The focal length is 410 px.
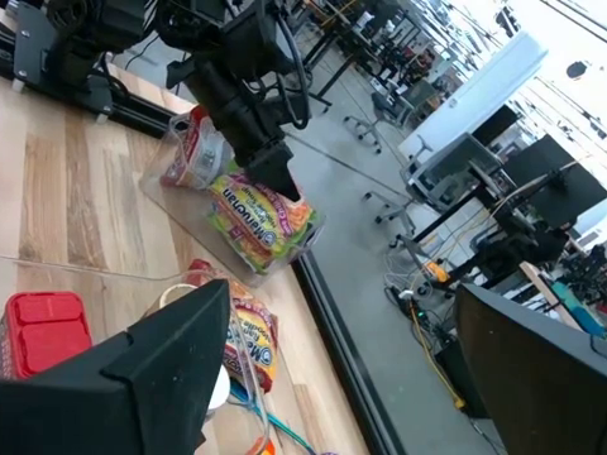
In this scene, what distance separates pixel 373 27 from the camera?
487.8 cm

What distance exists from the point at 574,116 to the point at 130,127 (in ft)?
15.025

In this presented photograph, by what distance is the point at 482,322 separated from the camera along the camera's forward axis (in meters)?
0.091

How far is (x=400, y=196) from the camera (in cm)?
485.1

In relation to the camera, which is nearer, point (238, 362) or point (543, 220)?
point (238, 362)

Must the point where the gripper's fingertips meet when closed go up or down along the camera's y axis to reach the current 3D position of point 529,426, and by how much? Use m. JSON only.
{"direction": "down", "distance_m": 0.018}

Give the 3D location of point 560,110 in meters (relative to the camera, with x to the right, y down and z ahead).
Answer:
(2.623, -1.192, 4.144)

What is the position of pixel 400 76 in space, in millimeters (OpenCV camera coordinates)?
(1232, -1925, 5222)

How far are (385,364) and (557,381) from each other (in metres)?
2.518

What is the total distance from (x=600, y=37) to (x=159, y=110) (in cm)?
457.2

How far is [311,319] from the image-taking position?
25.49 inches

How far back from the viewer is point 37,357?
259 mm

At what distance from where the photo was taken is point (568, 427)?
6.7 centimetres

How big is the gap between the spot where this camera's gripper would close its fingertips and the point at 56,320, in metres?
0.256

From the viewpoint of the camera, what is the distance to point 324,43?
17.103ft

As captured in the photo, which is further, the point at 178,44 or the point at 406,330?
the point at 406,330

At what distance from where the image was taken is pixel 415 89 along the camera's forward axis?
516.8 centimetres

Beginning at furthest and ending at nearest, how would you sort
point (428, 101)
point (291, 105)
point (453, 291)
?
point (428, 101) > point (453, 291) > point (291, 105)

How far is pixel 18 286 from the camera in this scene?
370mm

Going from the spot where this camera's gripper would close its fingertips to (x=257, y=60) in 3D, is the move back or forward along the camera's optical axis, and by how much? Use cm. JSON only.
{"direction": "forward", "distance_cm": 33.2}

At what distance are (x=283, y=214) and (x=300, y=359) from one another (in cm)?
20.2

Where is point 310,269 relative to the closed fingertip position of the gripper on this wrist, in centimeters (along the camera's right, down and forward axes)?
(0.1, 5.4, 60.5)

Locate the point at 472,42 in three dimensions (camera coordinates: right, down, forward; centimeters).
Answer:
(197.6, -216.9, 477.8)

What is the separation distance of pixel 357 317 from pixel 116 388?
8.509ft

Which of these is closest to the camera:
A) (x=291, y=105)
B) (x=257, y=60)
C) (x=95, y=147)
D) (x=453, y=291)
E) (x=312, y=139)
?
(x=257, y=60)

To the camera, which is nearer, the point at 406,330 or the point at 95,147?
the point at 95,147

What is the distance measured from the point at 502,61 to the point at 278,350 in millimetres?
4745
